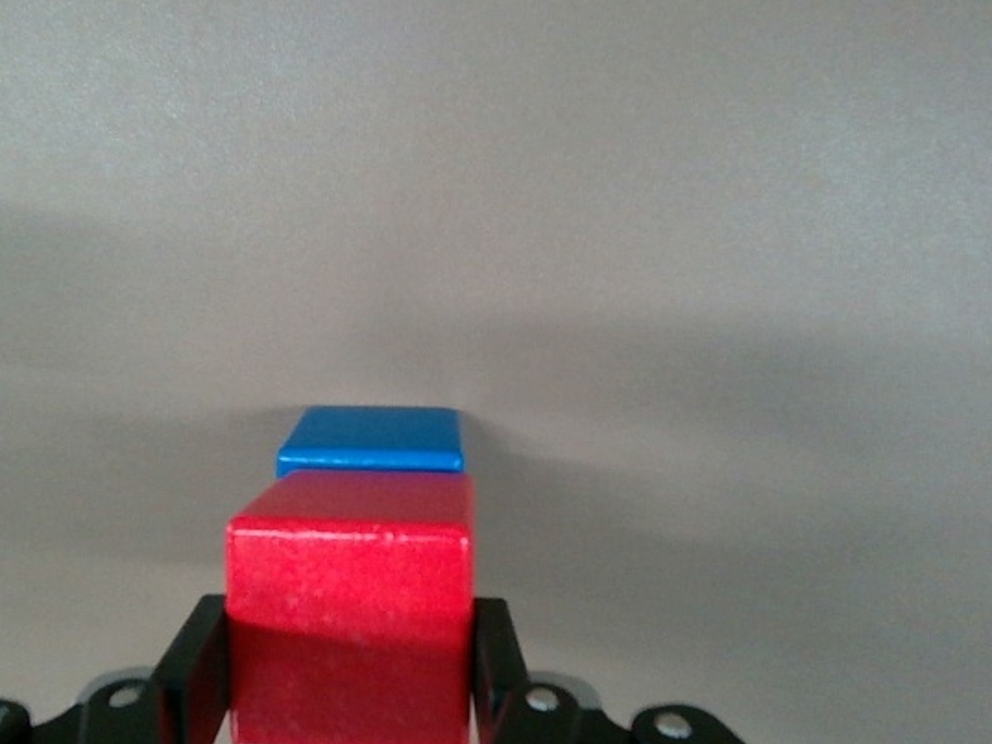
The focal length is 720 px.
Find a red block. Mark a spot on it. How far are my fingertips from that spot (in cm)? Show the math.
Where the fingertips would meet: pixel (358, 637), depth ~ 16.4 cm
Red block: pixel (350, 597), depth ~ 14.4 cm
Forward = object depth - fingertip depth = 14.4 - 16.4 = -2.0 cm
Right of the fingertips ~ 0.0 cm
Down from the fingertips ~ -1.6 cm
Straight-line distance = sqrt(forward**2 + right**2 + down**2) = sqrt((-2.0)**2 + 0.0**2 + (-1.6)**2) = 2.6 cm
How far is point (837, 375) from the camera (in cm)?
22.6
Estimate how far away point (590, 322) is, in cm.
22.6
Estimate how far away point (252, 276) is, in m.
0.227
